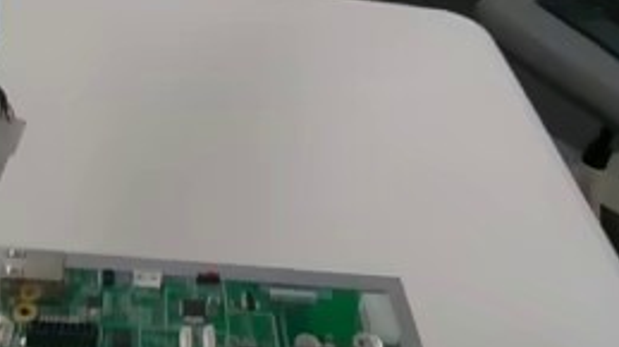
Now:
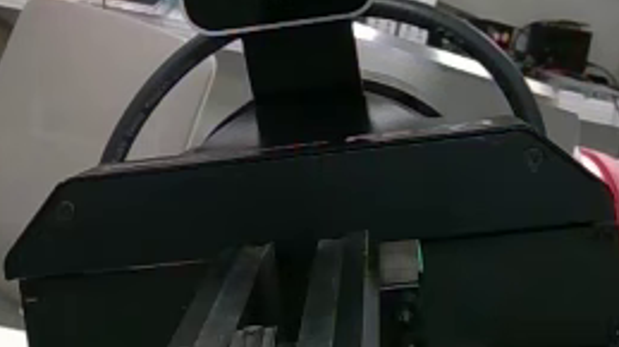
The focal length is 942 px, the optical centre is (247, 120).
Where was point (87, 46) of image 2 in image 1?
out of view
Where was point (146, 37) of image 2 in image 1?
out of view
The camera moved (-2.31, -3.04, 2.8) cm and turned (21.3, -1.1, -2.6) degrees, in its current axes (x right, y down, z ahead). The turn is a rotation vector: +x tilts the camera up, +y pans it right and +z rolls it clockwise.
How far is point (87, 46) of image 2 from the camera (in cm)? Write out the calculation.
In image 1: out of view, so can't triangulate
Depth ≈ 148.5 cm
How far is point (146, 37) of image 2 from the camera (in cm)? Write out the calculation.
In image 1: out of view, so can't triangulate
Depth ≈ 144.5 cm
